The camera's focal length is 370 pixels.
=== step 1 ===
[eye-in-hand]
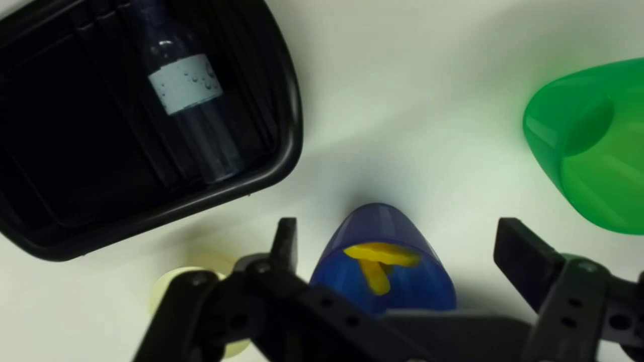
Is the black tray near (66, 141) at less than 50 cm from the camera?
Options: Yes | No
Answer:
Yes
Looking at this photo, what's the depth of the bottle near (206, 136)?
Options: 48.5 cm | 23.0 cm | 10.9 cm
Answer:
23.0 cm
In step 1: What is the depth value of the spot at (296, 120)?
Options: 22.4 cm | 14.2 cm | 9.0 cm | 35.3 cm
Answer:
22.4 cm
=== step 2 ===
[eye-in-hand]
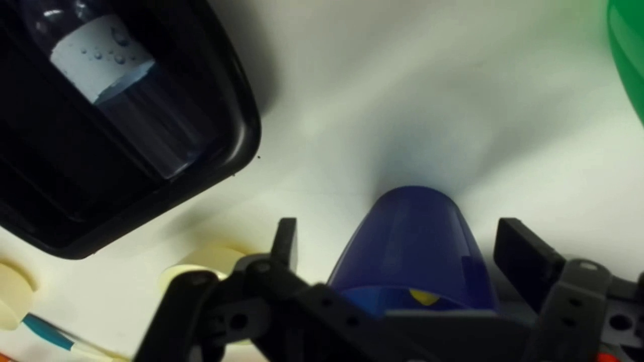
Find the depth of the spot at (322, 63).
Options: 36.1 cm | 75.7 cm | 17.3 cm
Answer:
17.3 cm
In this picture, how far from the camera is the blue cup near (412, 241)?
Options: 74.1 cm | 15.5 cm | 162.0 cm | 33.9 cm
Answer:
15.5 cm
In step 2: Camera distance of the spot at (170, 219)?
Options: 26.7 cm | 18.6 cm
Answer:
26.7 cm
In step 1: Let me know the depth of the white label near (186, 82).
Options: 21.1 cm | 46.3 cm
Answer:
21.1 cm
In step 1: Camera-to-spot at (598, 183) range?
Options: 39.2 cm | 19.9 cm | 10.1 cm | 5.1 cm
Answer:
19.9 cm
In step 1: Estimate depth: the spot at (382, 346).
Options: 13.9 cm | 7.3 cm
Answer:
7.3 cm
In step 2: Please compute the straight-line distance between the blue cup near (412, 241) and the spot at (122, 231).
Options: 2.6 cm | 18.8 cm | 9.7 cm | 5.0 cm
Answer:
18.8 cm
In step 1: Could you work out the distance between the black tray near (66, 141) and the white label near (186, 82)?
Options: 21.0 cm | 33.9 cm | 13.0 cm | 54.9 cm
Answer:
13.0 cm
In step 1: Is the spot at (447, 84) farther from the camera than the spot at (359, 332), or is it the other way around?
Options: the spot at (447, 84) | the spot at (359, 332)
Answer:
the spot at (447, 84)
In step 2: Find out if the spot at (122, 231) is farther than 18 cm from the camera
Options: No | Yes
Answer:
Yes
